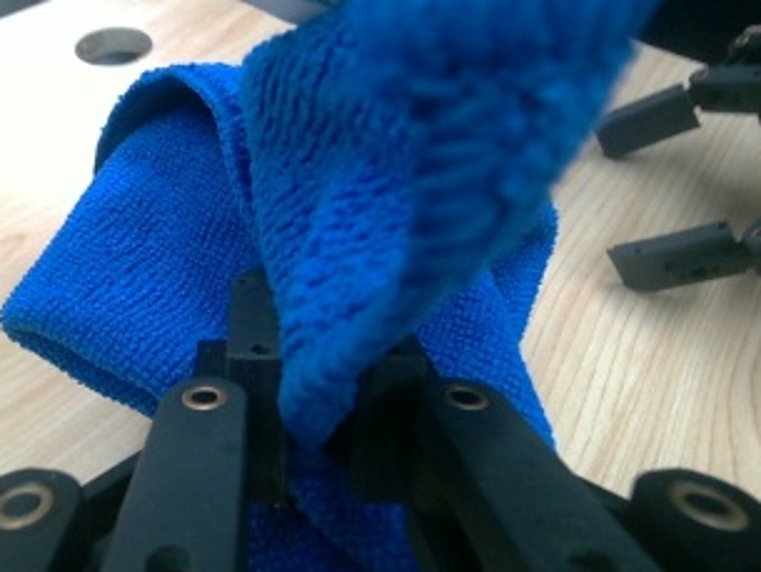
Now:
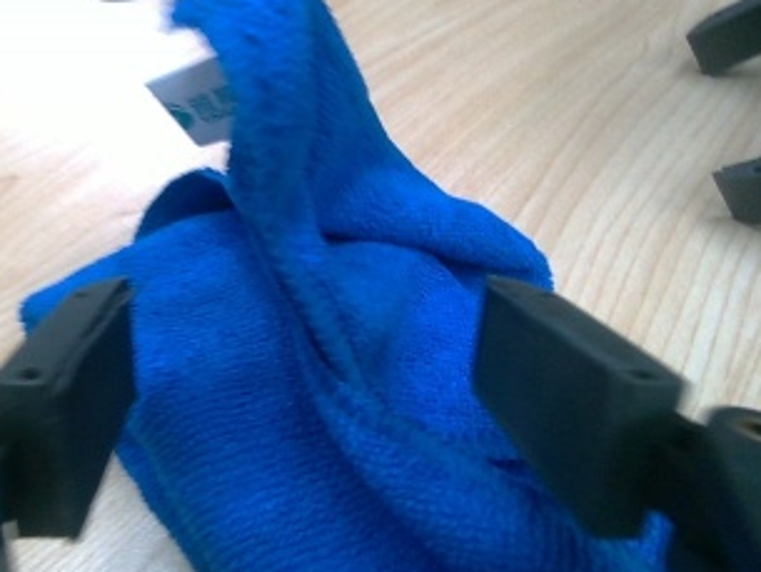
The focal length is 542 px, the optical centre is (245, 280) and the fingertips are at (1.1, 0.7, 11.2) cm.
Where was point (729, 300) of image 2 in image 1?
[617, 354]
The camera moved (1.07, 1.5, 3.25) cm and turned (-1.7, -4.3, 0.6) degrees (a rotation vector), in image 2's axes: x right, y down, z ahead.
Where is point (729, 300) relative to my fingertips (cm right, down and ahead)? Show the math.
In image 1: (617, 354)
Lens distortion: small
Without the rotation = (617, 354) rotated by (1.7, 4.3, -0.6) degrees = (679, 337)
Parallax in x = 679 − 729 = -50 px
Pixels from centre = 679 − 245 = 434 px
Depth = (focal length × move right − pixels from centre × move ahead) / parallax = (542 × 1.07 − 434 × 3.25) / (-50) = (579.94 − 1410.5) / (-50) = -830.56 / (-50) = 16.6 cm
Right of the camera ≈ 15.0 cm
Down from the camera ≈ 0.6 cm
Offset = (right, down, depth) − fingertips = (15.0, 0.6, 16.6) − (1.1, 0.7, 11.2) = (13.9, -0.1, 5.4) cm
Between the fingers? no
